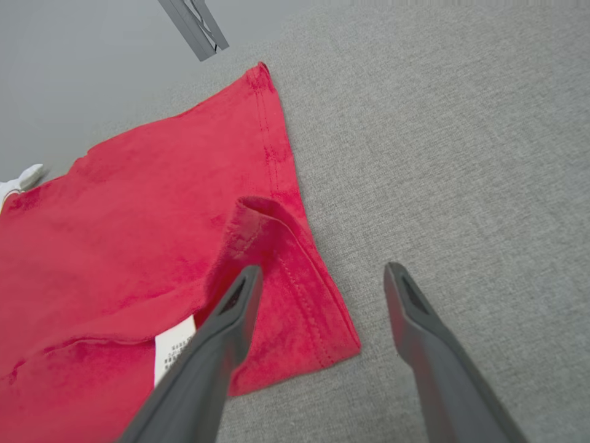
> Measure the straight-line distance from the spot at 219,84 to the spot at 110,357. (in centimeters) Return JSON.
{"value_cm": 23.3}
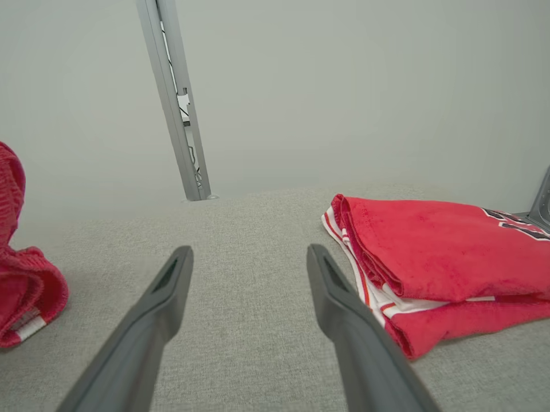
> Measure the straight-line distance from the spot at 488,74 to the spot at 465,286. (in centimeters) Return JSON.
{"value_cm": 72.2}
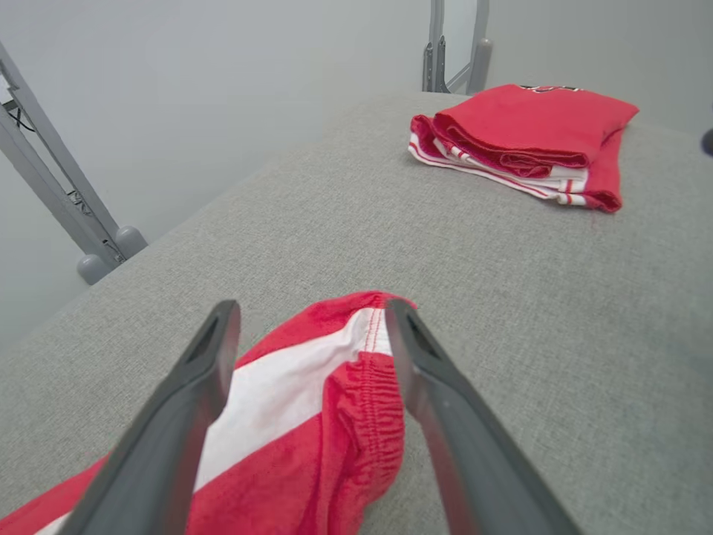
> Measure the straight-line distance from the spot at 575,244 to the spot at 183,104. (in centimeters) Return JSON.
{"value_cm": 58.6}
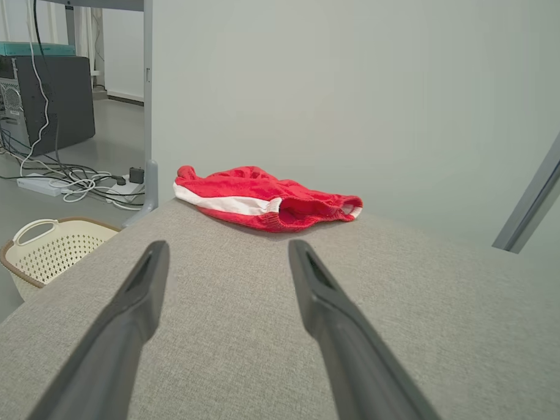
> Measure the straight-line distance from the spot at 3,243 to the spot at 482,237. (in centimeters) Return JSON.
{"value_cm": 142.6}
